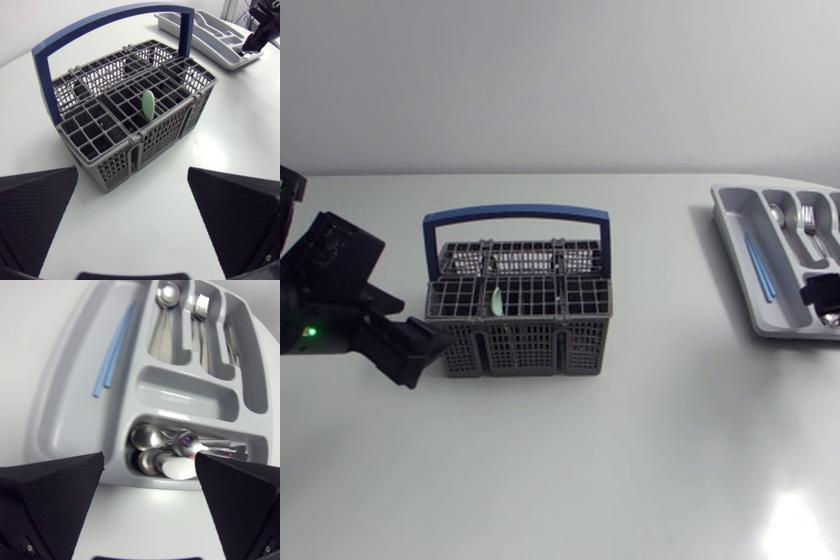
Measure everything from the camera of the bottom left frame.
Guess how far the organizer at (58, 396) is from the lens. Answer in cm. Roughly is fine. I'd estimate 18 cm.
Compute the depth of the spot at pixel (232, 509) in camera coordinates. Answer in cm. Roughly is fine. The spot at pixel (232, 509) sits about 7 cm away.
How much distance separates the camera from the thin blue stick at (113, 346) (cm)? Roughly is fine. 22 cm, roughly.
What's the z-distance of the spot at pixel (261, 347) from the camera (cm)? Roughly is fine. The camera is 22 cm from the spot at pixel (261, 347).
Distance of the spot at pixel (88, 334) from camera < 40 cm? yep
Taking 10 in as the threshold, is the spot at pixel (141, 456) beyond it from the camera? nope
